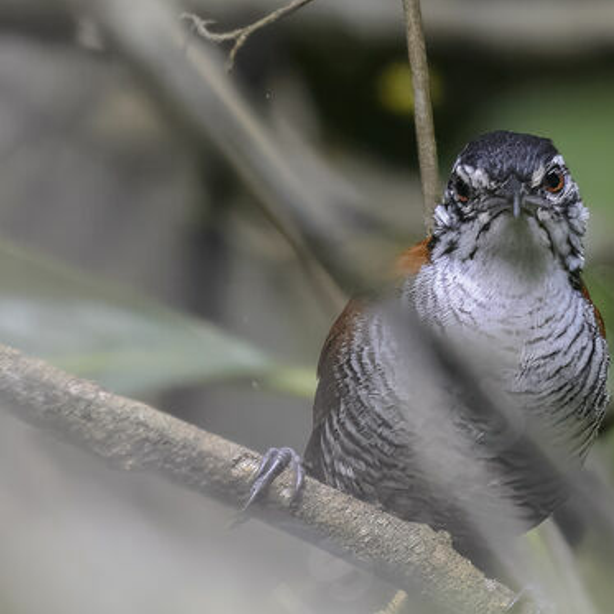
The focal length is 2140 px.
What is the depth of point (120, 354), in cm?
41.5
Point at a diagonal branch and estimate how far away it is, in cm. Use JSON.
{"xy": [279, 12], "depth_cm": 32.8}
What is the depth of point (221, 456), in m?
0.31
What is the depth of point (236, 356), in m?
0.41
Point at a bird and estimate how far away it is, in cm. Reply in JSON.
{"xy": [501, 344], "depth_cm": 36.7}
